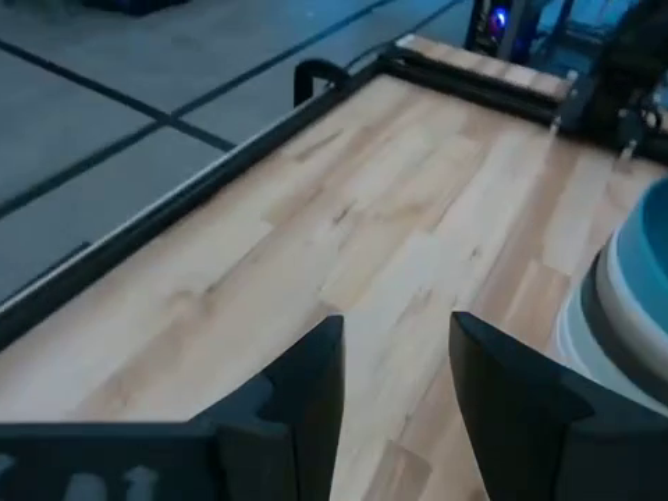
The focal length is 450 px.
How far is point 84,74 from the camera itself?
2.35 meters

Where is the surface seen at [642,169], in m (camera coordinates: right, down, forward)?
(0.437, -0.115, 0.616)

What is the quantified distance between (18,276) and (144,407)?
4.455 feet

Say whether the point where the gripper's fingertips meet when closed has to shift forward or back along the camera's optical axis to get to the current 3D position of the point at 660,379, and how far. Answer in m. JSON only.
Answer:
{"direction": "forward", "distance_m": 0.136}

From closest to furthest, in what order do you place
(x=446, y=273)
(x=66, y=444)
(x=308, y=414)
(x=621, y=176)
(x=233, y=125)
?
(x=66, y=444) < (x=308, y=414) < (x=446, y=273) < (x=621, y=176) < (x=233, y=125)

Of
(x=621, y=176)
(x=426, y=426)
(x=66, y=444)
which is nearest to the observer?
(x=66, y=444)

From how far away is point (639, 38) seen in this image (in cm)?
54.3

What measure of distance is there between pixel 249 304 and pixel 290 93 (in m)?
2.06

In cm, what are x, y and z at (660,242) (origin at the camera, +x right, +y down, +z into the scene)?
(21.1, -0.5, 28.0)

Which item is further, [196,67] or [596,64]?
[196,67]

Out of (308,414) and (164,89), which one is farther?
(164,89)

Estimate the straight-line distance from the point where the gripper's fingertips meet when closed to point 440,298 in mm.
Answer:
350

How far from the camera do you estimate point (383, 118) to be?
68.3 cm

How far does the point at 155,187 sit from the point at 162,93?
2.453 feet

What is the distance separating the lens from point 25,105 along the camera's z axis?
2.12m

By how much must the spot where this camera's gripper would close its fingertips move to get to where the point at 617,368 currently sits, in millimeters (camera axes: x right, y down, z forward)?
(158, 51, 155)

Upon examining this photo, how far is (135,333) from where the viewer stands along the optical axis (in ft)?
1.34

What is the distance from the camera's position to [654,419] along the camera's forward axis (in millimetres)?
57

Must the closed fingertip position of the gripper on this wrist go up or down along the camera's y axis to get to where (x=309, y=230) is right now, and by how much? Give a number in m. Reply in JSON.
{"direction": "up", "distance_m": 0.043}

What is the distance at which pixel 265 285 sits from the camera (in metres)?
0.45

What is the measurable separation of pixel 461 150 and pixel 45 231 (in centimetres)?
149.8

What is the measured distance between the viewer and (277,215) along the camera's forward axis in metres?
0.52

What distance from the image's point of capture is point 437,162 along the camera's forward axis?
61.0 centimetres

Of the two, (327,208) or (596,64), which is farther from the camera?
(596,64)

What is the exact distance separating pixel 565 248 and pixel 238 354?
37.5cm

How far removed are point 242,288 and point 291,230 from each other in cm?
9.5

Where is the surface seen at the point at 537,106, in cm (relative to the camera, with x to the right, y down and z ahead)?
(32.7, -23.1, 70.8)
